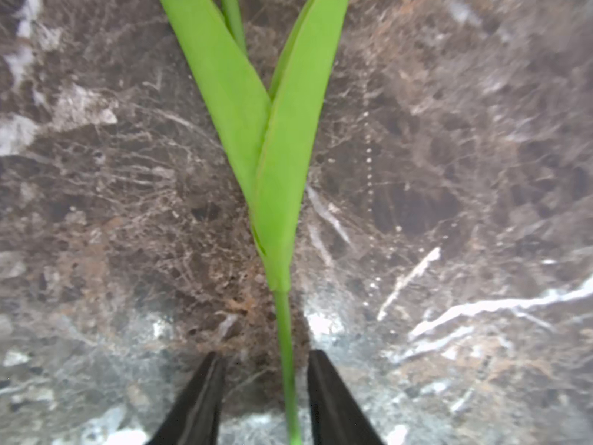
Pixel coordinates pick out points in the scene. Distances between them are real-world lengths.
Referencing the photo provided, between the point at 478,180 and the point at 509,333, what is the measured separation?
0.223 ft

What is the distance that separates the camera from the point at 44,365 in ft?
0.259

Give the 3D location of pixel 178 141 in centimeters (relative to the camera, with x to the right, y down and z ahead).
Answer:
(-4.2, -2.6, 8.2)

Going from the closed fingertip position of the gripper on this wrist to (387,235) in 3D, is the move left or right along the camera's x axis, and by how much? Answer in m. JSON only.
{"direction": "right", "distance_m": 0.048}

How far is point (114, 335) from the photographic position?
3.30 inches

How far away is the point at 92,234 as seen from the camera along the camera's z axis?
79mm

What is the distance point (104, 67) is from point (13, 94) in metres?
0.029

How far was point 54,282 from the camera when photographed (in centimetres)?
7.7

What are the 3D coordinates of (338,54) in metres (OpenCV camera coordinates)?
(0.015, -0.057, 0.093)

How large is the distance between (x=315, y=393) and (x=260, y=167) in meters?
0.078

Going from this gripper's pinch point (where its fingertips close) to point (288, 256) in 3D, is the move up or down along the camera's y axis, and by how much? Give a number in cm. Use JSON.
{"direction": "up", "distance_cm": 3.9}

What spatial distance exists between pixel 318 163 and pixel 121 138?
2.75 inches

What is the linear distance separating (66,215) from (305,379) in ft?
0.350

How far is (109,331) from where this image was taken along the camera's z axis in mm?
83

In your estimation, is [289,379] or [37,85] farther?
[289,379]

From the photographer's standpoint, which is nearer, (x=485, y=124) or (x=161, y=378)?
(x=161, y=378)

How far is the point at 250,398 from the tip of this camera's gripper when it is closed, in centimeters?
1.8

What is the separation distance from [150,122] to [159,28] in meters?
0.029

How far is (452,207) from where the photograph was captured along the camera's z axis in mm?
111

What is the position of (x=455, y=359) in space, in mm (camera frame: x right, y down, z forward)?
(70, 57, 120)

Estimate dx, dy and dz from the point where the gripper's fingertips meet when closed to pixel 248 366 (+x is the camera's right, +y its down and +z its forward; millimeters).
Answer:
(-7, 3, 3)

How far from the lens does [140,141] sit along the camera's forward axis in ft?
0.261

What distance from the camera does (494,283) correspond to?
4.74 inches

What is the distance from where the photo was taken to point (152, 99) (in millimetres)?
79
